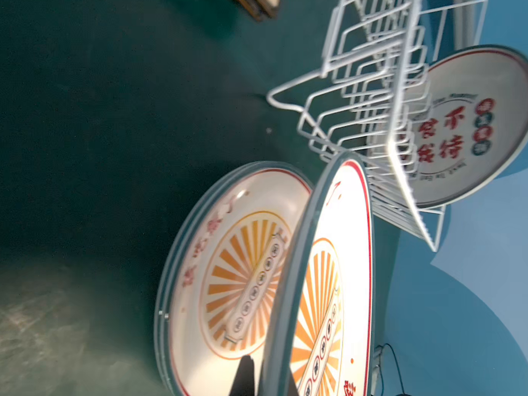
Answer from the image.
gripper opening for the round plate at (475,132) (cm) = 11
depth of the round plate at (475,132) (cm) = 29
